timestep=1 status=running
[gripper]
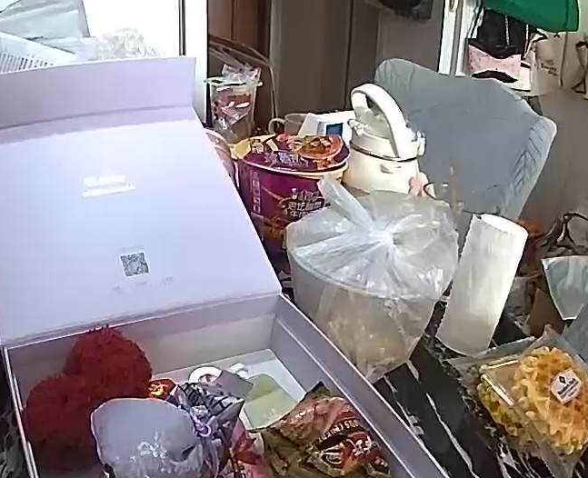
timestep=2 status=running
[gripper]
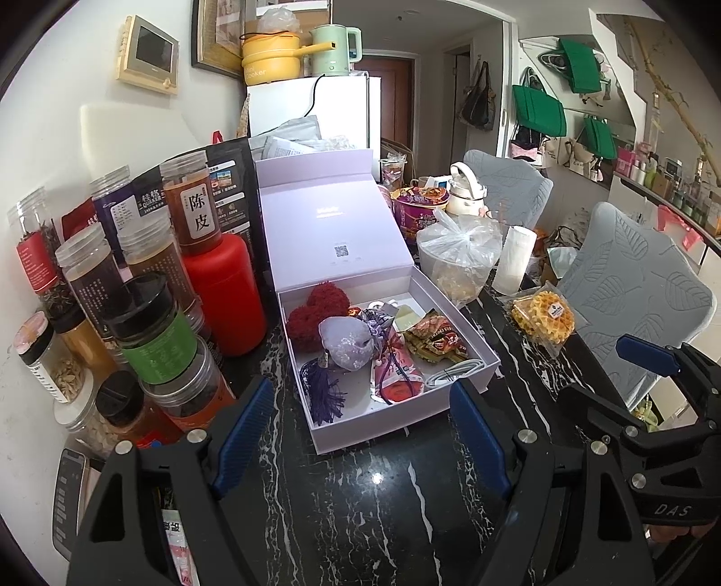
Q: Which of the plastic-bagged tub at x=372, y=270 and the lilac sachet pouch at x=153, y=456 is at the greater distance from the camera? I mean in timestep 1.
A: The plastic-bagged tub
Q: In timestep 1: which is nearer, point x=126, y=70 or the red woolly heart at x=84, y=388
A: The red woolly heart at x=84, y=388
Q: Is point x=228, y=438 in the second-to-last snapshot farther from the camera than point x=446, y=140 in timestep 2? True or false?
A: False
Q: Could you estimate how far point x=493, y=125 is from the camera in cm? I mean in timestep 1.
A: 83 centimeters
